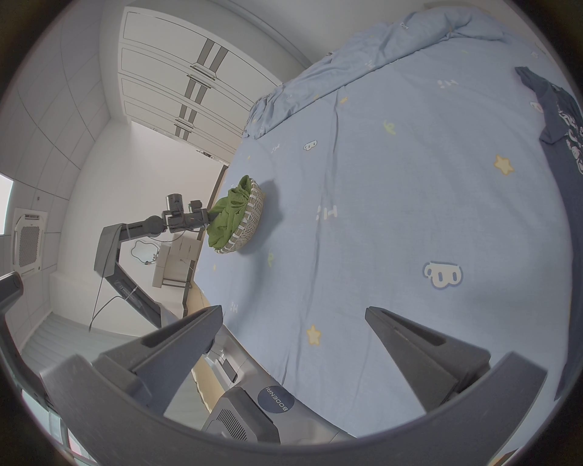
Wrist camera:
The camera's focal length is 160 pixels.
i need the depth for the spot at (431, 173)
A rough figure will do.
I'd say 186 mm.
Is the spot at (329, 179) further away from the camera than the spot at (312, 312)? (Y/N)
Y
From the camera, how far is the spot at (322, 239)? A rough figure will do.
310 mm, roughly.
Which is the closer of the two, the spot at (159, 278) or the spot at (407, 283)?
The spot at (407, 283) sits closer.
